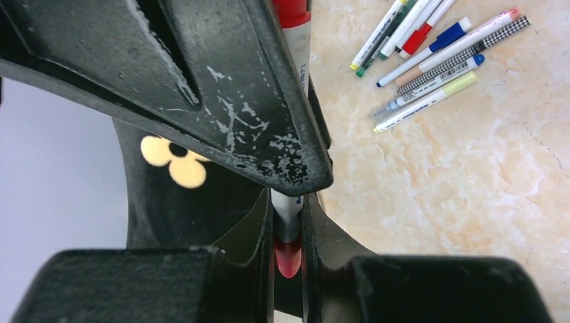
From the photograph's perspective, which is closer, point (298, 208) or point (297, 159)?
point (297, 159)

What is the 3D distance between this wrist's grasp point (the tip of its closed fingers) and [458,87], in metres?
0.245

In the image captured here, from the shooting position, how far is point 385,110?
0.358 m

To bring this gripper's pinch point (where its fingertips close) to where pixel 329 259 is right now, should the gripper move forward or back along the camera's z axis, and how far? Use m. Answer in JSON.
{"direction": "back", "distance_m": 0.081}

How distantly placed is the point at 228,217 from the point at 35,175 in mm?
331

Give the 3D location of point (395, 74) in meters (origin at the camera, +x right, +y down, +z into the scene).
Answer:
(0.124, -0.102, 0.340)

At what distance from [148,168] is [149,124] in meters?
0.366

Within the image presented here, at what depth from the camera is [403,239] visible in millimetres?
367

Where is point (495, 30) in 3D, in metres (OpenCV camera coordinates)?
(0.192, -0.122, 0.267)

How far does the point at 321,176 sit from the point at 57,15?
0.220ft

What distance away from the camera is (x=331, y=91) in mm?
418

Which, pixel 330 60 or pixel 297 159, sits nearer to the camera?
pixel 297 159

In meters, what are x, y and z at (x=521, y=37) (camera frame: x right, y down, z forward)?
(0.210, -0.112, 0.260)

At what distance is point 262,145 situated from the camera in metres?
0.067

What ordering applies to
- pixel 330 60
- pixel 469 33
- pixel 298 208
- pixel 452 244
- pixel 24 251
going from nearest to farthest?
pixel 298 208 < pixel 469 33 < pixel 452 244 < pixel 330 60 < pixel 24 251

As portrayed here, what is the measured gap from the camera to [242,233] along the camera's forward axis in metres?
0.090

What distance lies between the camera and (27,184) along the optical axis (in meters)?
0.447

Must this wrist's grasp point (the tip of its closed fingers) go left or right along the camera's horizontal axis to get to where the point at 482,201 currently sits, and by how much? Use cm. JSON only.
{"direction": "right", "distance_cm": 20.0}

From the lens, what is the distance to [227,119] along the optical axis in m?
0.067

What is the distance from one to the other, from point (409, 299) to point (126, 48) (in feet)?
0.226

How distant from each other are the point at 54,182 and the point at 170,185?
240 mm

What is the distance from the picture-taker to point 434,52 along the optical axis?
1.014 feet

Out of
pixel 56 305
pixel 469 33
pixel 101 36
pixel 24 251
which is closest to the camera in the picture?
pixel 56 305

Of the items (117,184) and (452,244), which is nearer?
(452,244)

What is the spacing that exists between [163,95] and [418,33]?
0.323m

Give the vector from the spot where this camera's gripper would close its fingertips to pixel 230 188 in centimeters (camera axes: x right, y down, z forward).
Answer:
(-7.9, 1.6, 23.9)

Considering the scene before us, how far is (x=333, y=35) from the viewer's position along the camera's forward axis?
1.320 feet
